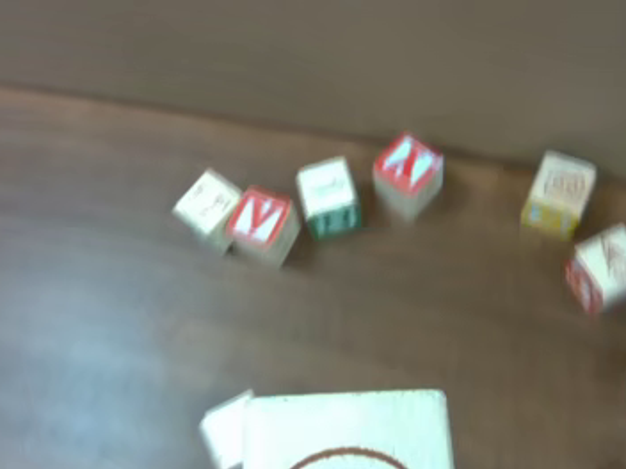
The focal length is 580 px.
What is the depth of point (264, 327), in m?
0.34
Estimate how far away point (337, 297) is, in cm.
34.3
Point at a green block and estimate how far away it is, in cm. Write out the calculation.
Position in the image: (338, 221)
Opposite edges: (312, 229), (360, 216)
Span in pixels = sqrt((360 - 312)^2 + (229 - 216)^2) = 50 px
True span: about 2.9 cm
Depth = focal length * true span / span in pixels = 580 * 2.9 / 50 = 33.6 cm
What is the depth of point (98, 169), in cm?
38.7
